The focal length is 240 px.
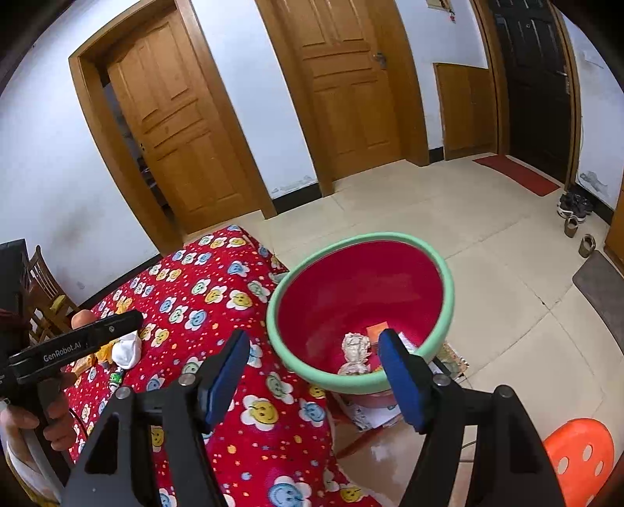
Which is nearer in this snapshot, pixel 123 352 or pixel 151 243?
pixel 123 352

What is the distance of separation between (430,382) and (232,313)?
267 millimetres

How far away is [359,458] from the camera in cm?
51.0

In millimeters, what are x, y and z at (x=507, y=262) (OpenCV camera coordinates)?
(886, -38, 827)

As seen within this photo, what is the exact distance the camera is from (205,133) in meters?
1.39

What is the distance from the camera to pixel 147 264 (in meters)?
1.63

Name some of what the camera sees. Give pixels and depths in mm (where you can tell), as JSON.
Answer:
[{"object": "walls", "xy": [254, 117], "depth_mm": 1226}, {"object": "black door", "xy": [534, 78]}, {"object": "red mat", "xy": [515, 174]}, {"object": "floor", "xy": [449, 211], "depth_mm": 1207}]

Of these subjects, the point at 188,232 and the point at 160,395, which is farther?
the point at 188,232

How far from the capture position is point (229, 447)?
0.17m

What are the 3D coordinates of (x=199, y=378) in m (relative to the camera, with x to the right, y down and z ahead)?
(-0.042, 0.039, 0.075)

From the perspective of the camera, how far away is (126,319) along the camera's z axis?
0.517 feet

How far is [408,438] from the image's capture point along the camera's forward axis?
508 mm

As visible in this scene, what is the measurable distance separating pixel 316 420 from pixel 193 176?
1.90m

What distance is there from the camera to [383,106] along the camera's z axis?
1.53 m

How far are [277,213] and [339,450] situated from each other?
1510 millimetres

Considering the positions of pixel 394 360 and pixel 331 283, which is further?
pixel 331 283

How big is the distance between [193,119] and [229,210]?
806mm

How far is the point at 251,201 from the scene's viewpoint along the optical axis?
177.4 centimetres
